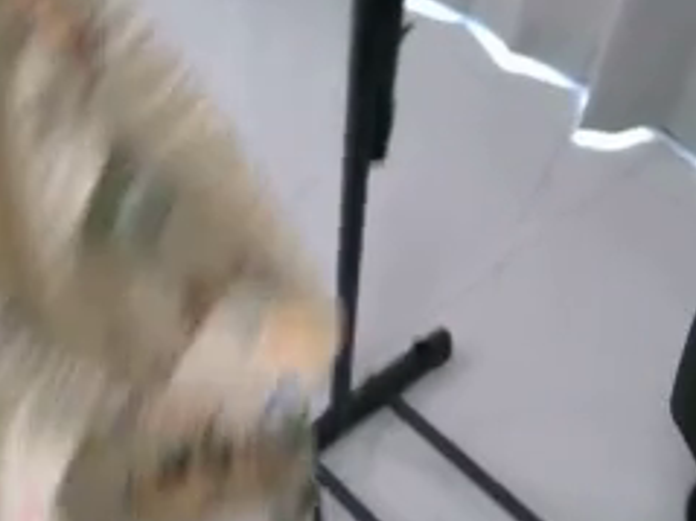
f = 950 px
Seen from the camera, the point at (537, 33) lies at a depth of 1.644 metres.
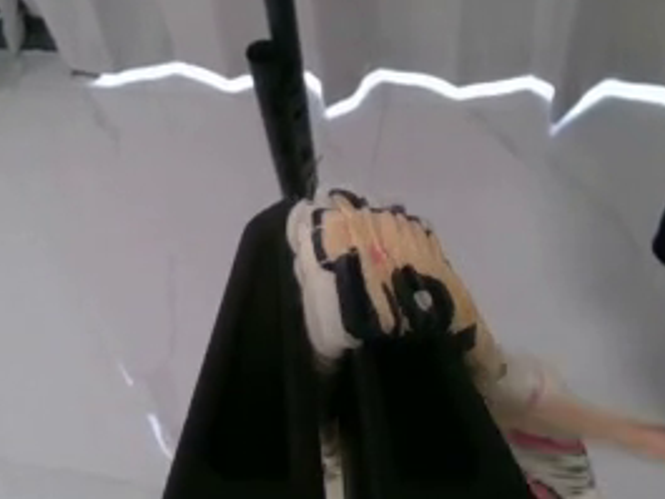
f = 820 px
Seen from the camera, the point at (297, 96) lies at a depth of 0.632 metres.
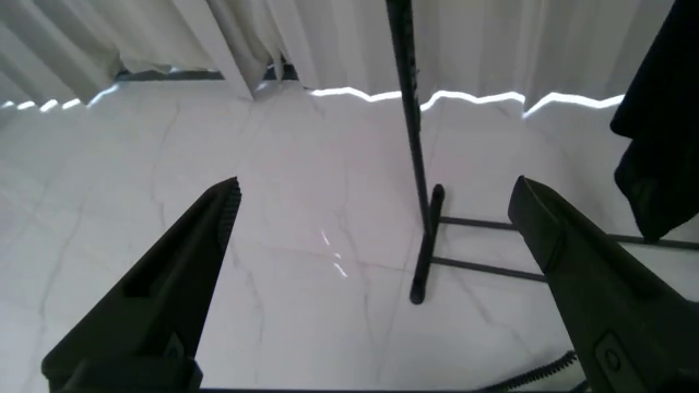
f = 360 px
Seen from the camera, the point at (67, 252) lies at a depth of 1.390 metres.
